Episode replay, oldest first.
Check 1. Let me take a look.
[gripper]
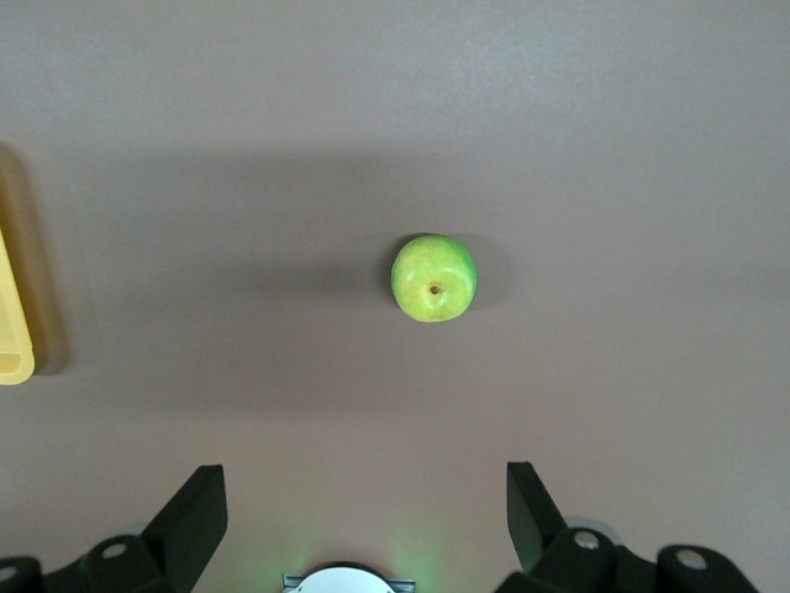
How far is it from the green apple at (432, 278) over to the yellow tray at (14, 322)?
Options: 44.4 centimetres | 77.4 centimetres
44.4 centimetres
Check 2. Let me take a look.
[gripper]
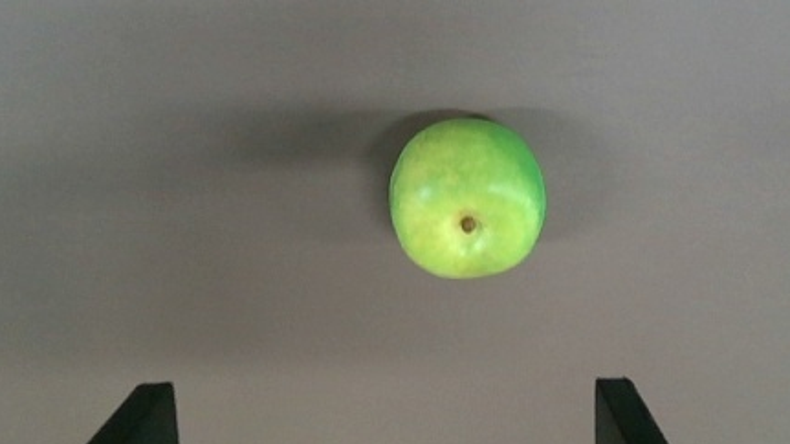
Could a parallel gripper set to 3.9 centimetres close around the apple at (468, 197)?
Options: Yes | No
No
